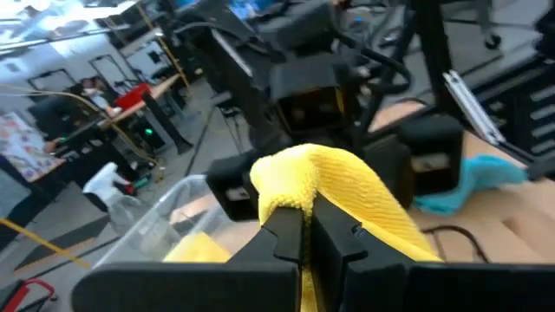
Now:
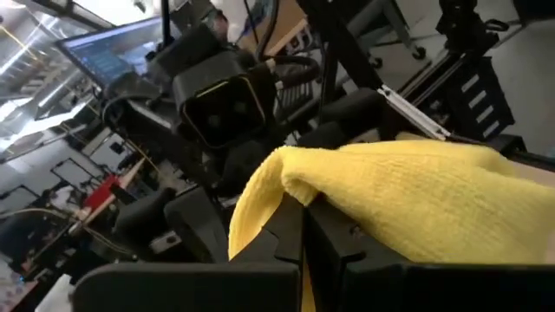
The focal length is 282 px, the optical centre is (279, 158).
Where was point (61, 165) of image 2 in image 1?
[99, 59]
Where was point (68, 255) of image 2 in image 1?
[94, 145]
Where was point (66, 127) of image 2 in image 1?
[110, 22]
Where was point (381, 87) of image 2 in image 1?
[449, 72]
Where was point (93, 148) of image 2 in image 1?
[131, 51]
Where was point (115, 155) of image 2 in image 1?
[151, 63]
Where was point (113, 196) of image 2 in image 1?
[143, 103]
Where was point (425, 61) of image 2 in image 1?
[495, 53]
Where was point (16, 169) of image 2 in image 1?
[59, 51]
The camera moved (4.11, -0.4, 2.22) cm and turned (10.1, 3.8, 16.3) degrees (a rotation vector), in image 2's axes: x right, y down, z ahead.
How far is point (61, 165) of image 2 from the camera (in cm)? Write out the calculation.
In image 1: (99, 59)
Lens distortion: small
With the camera's turn undone = (99, 59) rotated by (-10.1, -3.8, -16.3) degrees = (63, 165)
Parallax in x = 63 − 61 = 2 px, too small to triangulate
Depth ≈ 435.0 cm
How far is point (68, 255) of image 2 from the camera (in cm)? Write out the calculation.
In image 1: (94, 145)
Lens distortion: small
With the camera's turn undone = (94, 145) rotated by (-10.1, -3.8, -16.3) degrees = (73, 254)
Parallax in x = 73 − 68 = 5 px, too small to triangulate
Depth ≈ 357.1 cm
